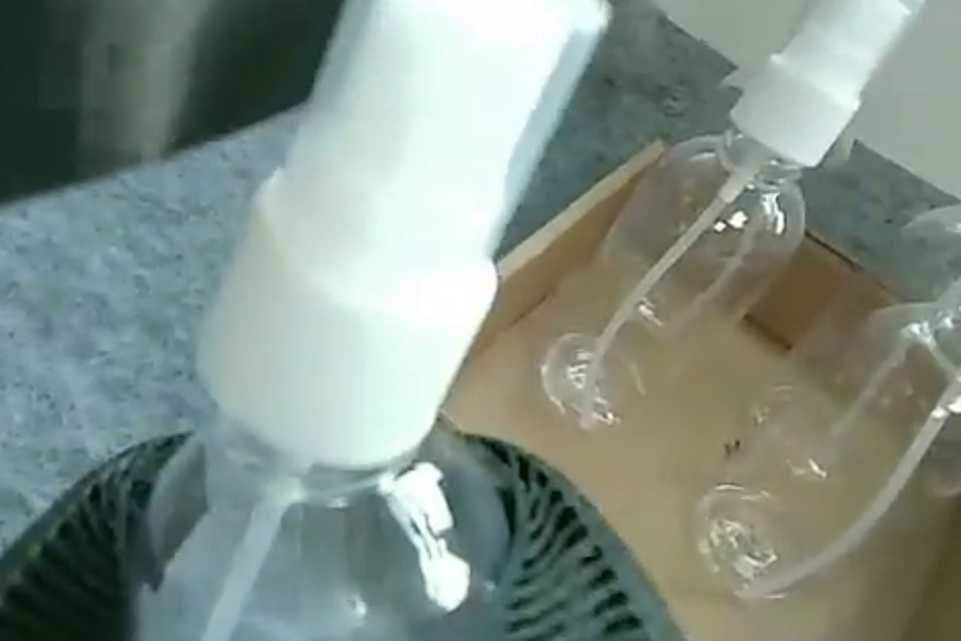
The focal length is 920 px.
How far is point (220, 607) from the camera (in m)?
0.095
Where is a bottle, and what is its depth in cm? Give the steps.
Position in the image: (705, 233)
Edges: (676, 146), (794, 248)
Size in the image = sqrt((794 - 676)**2 + (248 - 146)**2) = 156 px
Actual size ~ 3.8 cm
Distance = focal length * actual size / size in the image = 920 * 3.8 / 156 = 22.4 cm
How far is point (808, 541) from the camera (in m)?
0.274
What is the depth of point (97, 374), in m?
0.258
